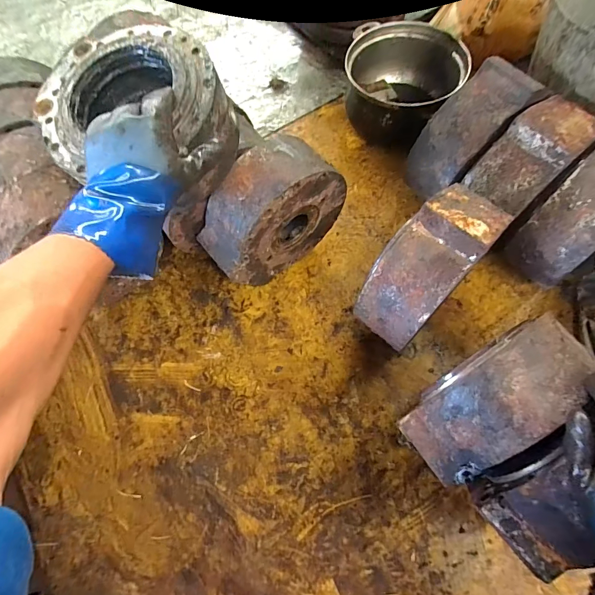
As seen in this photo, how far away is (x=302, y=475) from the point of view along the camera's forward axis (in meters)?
0.557

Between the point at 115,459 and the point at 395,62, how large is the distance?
35.68 inches

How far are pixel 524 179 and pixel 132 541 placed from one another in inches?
29.31

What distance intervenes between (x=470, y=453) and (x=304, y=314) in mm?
337

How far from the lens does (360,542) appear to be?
1.707 ft

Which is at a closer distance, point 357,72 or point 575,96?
point 575,96

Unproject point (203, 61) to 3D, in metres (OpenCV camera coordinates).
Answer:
(-0.109, -0.273, 0.430)

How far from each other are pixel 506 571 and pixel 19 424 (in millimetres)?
596

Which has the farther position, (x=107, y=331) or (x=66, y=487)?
(x=107, y=331)

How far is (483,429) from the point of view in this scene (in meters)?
0.397

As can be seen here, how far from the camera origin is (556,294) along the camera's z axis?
65.1cm

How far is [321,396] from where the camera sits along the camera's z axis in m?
0.605

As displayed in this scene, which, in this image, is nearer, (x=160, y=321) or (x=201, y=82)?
(x=201, y=82)

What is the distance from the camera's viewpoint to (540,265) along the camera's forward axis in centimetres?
55.6

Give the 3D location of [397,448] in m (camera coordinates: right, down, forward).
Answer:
(0.152, 0.228, 0.566)

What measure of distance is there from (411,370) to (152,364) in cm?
43.6

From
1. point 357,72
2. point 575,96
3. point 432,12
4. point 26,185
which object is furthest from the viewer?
point 432,12

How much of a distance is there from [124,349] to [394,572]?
53.7cm

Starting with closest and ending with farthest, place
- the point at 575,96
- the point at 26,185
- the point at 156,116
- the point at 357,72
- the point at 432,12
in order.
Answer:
the point at 156,116 → the point at 26,185 → the point at 575,96 → the point at 357,72 → the point at 432,12

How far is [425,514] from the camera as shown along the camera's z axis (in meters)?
0.530

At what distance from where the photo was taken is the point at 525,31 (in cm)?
71.5

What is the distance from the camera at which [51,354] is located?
10.53 inches

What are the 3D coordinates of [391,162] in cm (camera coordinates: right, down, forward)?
(19.1, -27.4, 75.9)
